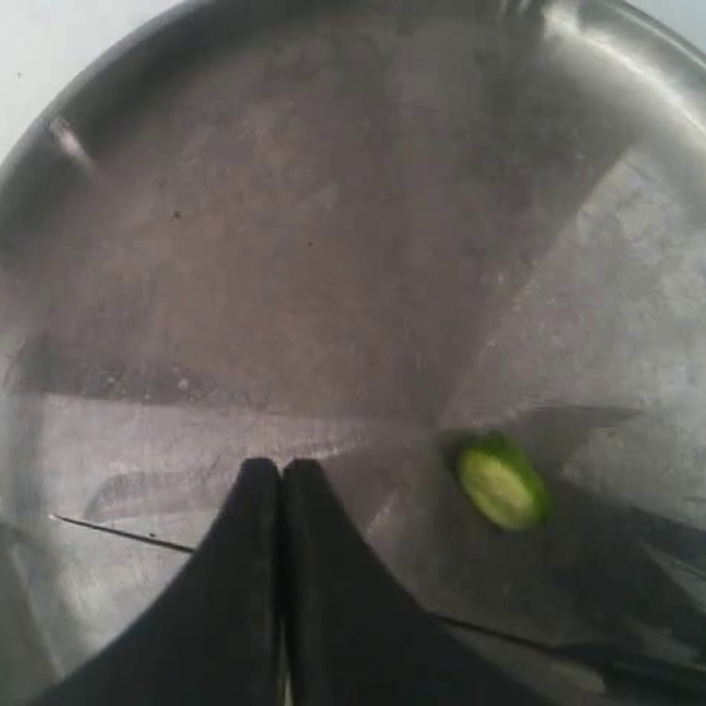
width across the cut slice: 18 millimeters
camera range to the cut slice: 188 millimeters
